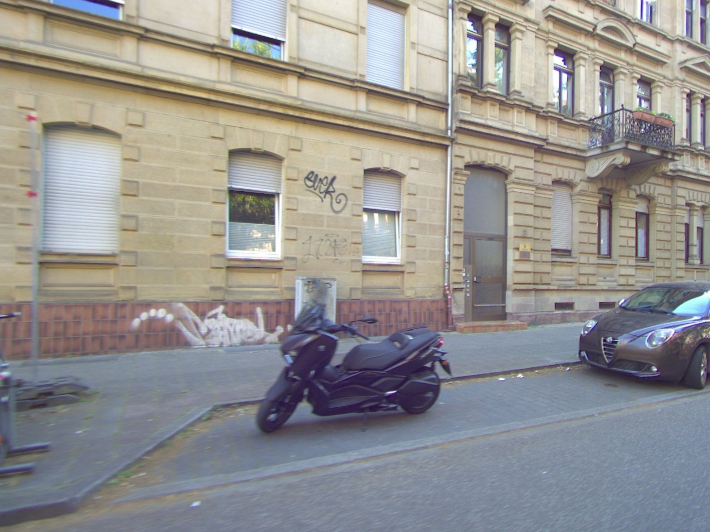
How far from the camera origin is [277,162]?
9328mm

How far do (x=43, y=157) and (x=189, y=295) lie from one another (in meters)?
3.12

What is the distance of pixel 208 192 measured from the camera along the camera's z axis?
8.56m

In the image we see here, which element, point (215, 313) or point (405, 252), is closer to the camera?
point (215, 313)

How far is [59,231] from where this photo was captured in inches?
307

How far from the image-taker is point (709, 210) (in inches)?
607

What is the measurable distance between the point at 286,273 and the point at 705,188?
15.8 m

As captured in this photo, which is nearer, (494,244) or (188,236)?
(188,236)

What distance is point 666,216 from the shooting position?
14564mm

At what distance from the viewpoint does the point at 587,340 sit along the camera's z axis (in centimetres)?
668

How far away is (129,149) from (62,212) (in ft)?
4.76

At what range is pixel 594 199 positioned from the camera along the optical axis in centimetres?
1304

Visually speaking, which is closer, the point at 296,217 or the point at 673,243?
the point at 296,217

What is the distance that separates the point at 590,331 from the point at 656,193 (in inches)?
422

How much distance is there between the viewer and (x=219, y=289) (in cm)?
861

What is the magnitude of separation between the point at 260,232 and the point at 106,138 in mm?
3042

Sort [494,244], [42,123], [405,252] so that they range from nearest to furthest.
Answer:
[42,123] < [405,252] < [494,244]

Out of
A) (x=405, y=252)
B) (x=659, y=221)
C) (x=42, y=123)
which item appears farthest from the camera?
(x=659, y=221)

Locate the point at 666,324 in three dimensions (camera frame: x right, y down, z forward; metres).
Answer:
(4.35, 0.78, 5.94)

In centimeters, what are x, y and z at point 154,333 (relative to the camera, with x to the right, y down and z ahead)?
(-347, 113, 805)

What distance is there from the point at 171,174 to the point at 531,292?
9.22 meters

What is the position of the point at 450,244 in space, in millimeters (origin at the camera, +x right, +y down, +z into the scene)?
(2302, -501, 10591)

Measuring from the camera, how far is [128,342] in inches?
308
